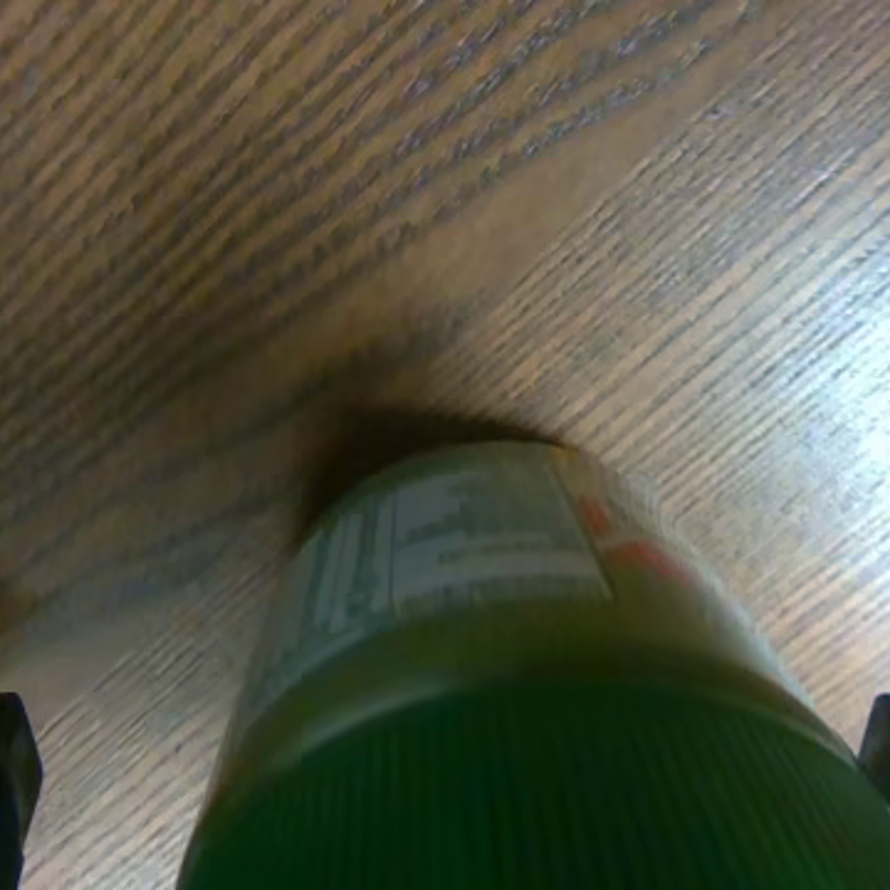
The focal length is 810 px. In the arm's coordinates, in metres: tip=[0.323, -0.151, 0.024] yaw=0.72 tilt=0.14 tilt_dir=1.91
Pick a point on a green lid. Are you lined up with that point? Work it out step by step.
Green lid: at (535, 782)
Going straight down, the gripper lands at: (441, 600)
Gap right in the picture ≈ 0.004 m
Gap up in the picture ≈ 0.024 m (as if seen from straight overhead; perspective puts the point's pixel below the landing spot)
Picture right, in the arm's axes = (cos(yaw), sin(yaw)) = (cos(0.72), sin(0.72)) = (0.752, 0.659)
Picture up, in the arm's axes = (-sin(yaw), cos(yaw)) = (-0.659, 0.752)
Move = gap right * picture right + gap up * picture up = 0.004 * (0.752, 0.659) + 0.024 * (-0.659, 0.752) = (-0.013, 0.021) m
Goal = tip + move = (0.323, -0.151) + (-0.013, 0.021) = (0.310, -0.130) m
Length of the move = sqrt((-0.013)^2 + 0.021^2) = 0.025 m
Lined up (within 0.02 m)? 0.025 >= 0.02, so no
